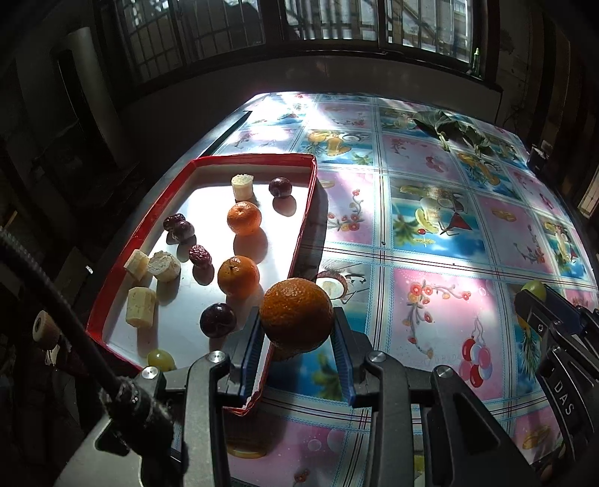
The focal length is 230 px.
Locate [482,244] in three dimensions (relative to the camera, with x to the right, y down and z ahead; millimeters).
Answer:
(222, -11, 212)

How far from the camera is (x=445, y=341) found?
0.158 m

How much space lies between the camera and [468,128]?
34.5 centimetres

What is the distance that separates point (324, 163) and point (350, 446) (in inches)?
13.54

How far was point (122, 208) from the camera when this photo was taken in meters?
1.097

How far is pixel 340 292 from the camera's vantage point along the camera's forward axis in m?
0.200

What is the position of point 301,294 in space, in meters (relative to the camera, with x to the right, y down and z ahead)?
(0.002, 0.019, 0.105)

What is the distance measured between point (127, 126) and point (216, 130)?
1675 mm

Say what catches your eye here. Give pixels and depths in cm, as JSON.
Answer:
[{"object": "mandarin", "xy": [296, 315], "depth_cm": 10.0}]

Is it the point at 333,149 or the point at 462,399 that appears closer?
the point at 462,399

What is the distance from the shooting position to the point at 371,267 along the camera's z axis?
0.696 feet

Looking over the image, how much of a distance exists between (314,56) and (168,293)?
4.348ft

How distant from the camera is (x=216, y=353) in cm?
7.9

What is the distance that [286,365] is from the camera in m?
0.166

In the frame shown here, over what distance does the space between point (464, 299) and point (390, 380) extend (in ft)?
0.571

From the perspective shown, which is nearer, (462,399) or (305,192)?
(462,399)

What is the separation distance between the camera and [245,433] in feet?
0.431
